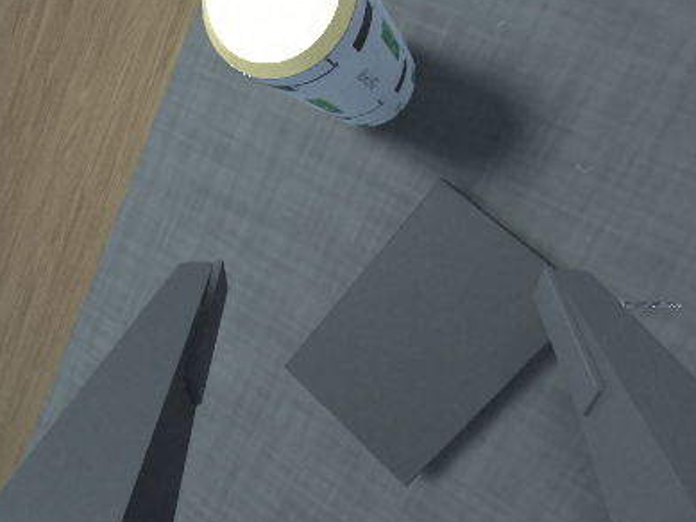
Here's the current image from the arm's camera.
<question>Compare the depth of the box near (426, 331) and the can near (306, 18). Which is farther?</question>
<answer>The box</answer>
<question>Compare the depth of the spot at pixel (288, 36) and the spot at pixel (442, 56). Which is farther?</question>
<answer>The spot at pixel (442, 56)</answer>
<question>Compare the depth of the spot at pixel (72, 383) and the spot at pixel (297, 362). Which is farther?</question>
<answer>The spot at pixel (72, 383)</answer>
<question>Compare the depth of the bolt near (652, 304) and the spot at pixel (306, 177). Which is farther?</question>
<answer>The spot at pixel (306, 177)</answer>
